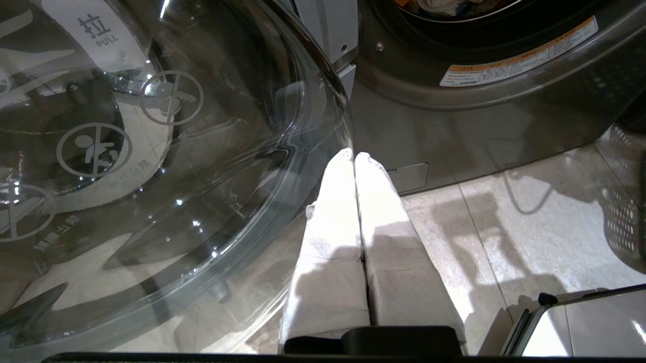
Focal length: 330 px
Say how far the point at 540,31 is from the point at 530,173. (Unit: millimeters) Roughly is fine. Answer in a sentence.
The vector from the point at 540,31 to the point at 530,173 has a length of 373 mm.
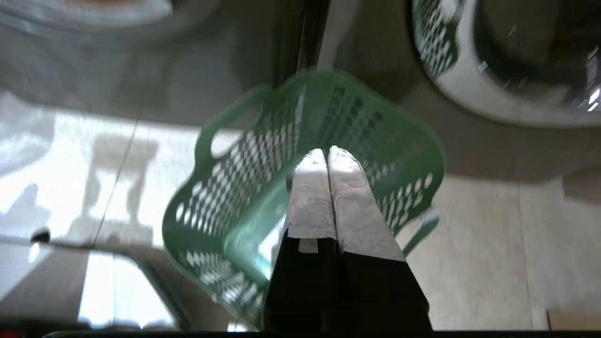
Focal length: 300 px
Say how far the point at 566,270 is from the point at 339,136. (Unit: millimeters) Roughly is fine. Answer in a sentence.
The vector from the point at 566,270 to the point at 339,136 has a length of 623 mm.
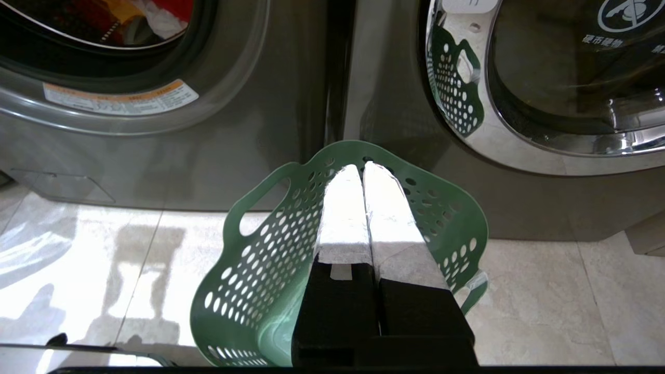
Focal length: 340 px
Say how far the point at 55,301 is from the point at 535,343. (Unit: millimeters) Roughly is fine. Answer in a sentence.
The vector from the point at 55,301 to the point at 535,343 has a length of 960 mm.
